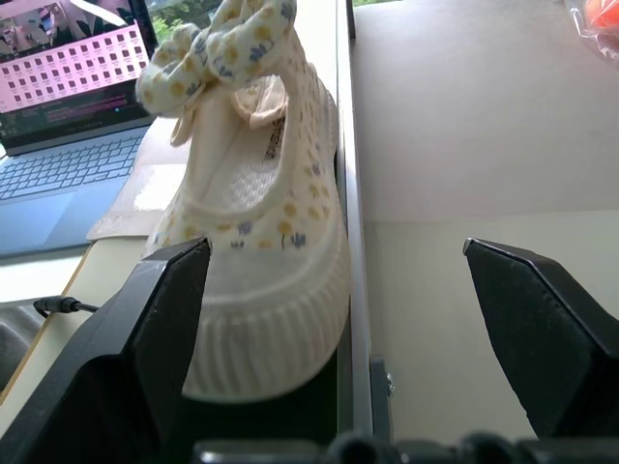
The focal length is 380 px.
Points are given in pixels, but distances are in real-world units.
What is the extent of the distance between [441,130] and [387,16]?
0.212 metres

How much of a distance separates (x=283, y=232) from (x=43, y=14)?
62.3cm

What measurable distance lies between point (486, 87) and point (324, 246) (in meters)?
0.240

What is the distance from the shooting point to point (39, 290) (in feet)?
1.253

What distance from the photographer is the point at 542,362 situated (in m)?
0.072

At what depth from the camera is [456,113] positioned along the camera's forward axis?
282 millimetres

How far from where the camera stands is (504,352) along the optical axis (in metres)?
0.085

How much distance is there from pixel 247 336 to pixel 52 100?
625mm

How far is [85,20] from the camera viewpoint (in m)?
0.525

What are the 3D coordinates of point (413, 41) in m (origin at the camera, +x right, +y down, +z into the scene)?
(0.102, -0.186, 0.366)

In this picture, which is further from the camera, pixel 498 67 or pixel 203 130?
pixel 498 67

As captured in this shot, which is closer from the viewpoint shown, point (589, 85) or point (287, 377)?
point (287, 377)

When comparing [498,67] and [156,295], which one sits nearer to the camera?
[156,295]

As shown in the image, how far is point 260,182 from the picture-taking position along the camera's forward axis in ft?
0.471

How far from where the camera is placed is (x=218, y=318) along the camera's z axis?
0.121 metres

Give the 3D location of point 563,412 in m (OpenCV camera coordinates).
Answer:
(0.045, 0.032, 0.066)

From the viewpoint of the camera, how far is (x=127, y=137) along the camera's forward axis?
21.78 inches

